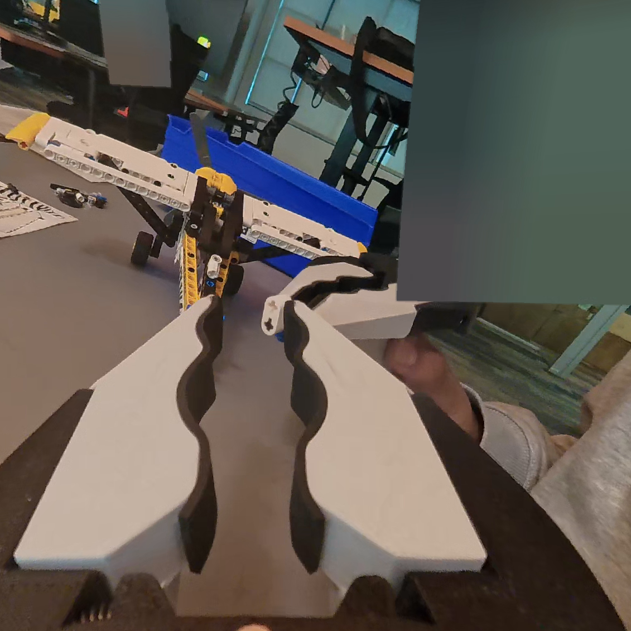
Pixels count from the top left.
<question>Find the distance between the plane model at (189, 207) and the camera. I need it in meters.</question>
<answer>It's 0.333 m away.</answer>
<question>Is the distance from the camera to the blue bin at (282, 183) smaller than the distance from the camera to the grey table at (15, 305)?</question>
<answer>No</answer>
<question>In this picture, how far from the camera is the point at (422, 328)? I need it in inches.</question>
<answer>Estimated at 8.6 in.</answer>
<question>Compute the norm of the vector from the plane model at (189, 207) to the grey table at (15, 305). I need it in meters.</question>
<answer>roughly 0.138 m</answer>
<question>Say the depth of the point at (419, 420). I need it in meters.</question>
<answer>Looks like 0.090 m.</answer>
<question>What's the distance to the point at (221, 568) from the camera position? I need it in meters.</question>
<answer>I'd say 0.180 m.</answer>
